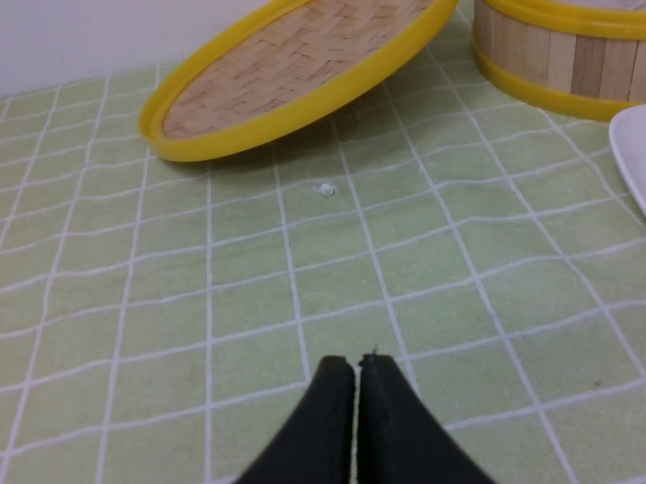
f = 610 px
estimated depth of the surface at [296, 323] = 31 centimeters
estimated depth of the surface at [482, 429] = 25 centimeters
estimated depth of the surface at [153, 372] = 31 centimeters
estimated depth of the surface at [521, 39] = 41 centimeters
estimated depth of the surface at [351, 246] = 35 centimeters
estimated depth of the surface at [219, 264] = 36 centimeters
